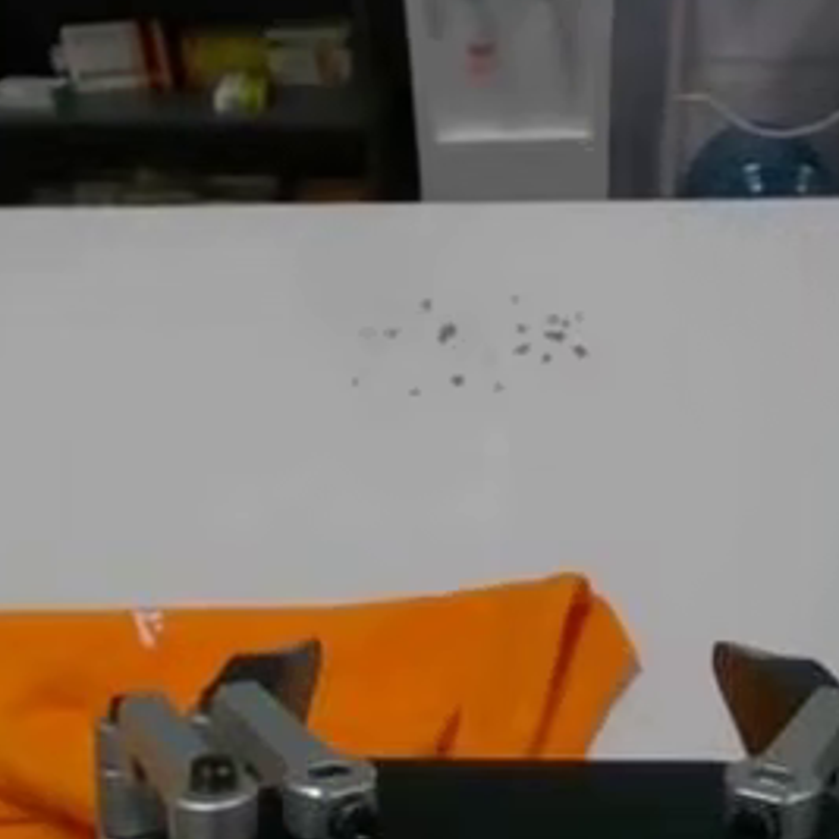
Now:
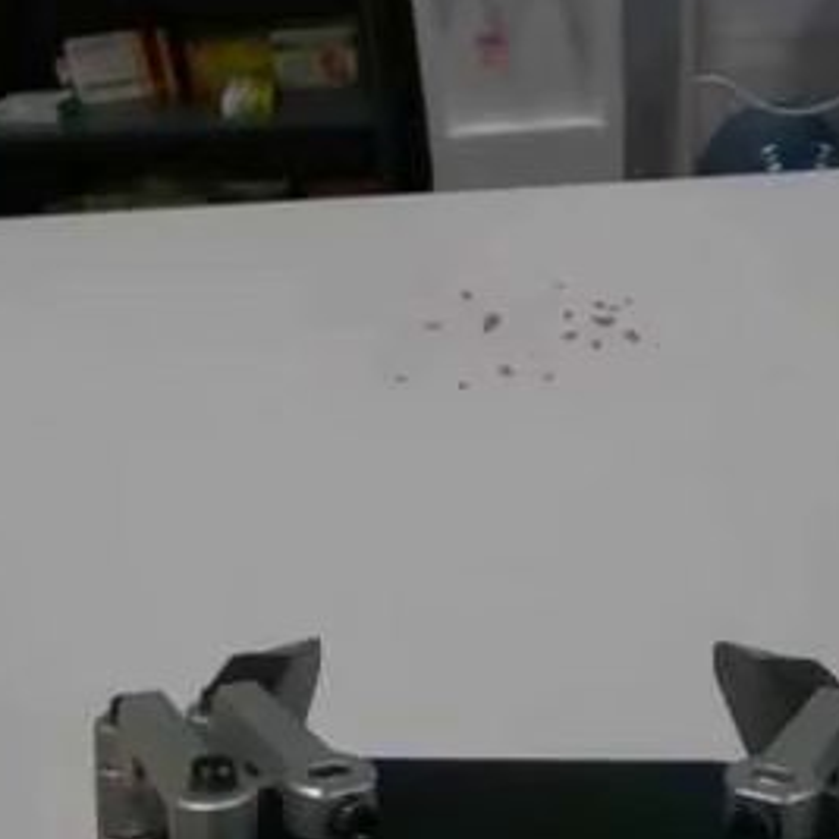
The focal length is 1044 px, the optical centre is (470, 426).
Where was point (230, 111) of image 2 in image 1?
[223, 106]
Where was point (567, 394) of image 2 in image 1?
[513, 404]
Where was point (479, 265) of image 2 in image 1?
[441, 276]
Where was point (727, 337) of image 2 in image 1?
[670, 357]
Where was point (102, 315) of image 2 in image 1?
[75, 308]
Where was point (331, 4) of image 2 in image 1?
[327, 6]
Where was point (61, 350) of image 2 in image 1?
[33, 340]
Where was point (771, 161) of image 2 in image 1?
[753, 182]
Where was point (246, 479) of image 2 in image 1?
[202, 472]
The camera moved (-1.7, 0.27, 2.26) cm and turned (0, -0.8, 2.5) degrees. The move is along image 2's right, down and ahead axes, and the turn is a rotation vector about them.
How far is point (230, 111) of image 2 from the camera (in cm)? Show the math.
Match in image 1: (223, 106)
Lens distortion: small
Corrected for the turn = (223, 106) rotated by (0, 0.8, -2.5) degrees = (225, 118)
Shift in y = 118 − 111 = 7 px, too small to triangulate
Estimated depth ≈ 167.7 cm
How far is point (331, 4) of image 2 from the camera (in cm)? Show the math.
Match in image 1: (327, 6)
Lens distortion: small
Corrected for the turn = (327, 6) rotated by (0, 0.8, -2.5) degrees = (324, 13)
Shift in y = 13 − 4 = 9 px, too small to triangulate
Estimated depth ≈ 180.5 cm
